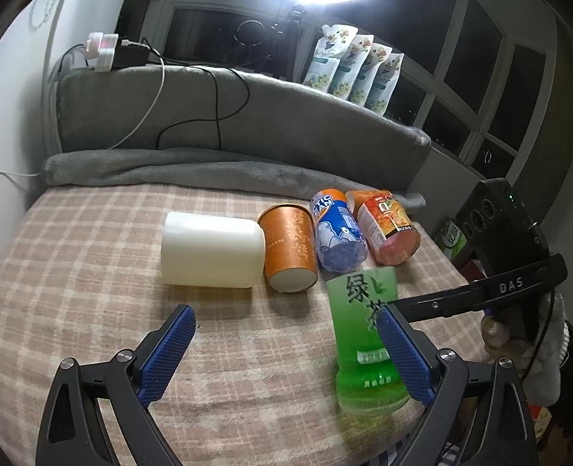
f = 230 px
* **lens-to-pixel (x=298, y=131) distance (cm):** 40.3
* **lens-to-pixel (x=268, y=54) distance (cm):** 89.4
* **lens-to-pixel (x=322, y=430) distance (cm):** 14.3
* **lens-to-pixel (x=135, y=368) distance (cm):** 6.0
* **lens-to-pixel (x=463, y=164) distance (cm):** 152.1
* **lens-to-pixel (x=418, y=250) distance (cm):** 42.3
* **camera depth of pixel (x=309, y=254) (cm):** 24.4
* **measured distance pixel (x=268, y=54) to pixel (x=322, y=430) (cm):** 128.5
